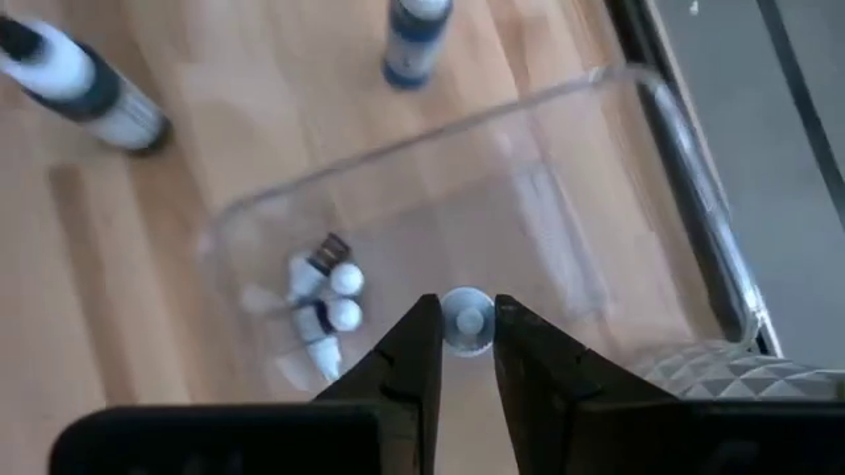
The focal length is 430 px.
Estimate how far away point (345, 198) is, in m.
0.285
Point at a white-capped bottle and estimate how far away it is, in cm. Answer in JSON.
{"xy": [57, 67], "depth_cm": 17.8}
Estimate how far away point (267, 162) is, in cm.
27.9
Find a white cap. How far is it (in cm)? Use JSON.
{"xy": [345, 310], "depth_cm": 25.3}
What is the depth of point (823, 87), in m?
1.463
